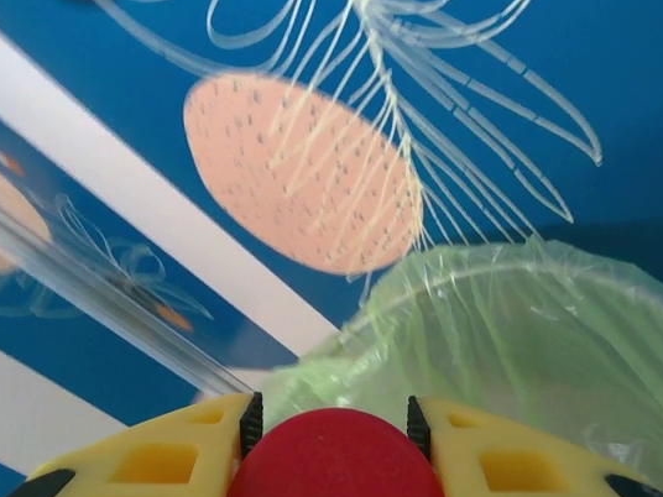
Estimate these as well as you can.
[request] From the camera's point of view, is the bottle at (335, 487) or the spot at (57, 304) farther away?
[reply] The spot at (57, 304) lies farther out.
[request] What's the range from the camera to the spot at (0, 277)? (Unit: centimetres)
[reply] Looks like 63.9cm.
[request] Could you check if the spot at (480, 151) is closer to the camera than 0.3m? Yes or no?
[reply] yes
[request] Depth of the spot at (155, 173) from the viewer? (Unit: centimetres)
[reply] Close to 38.1cm.
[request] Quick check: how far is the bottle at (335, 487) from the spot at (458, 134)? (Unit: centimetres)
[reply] It's about 18.8cm.
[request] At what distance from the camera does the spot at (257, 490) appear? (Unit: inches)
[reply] 2.8in or so.
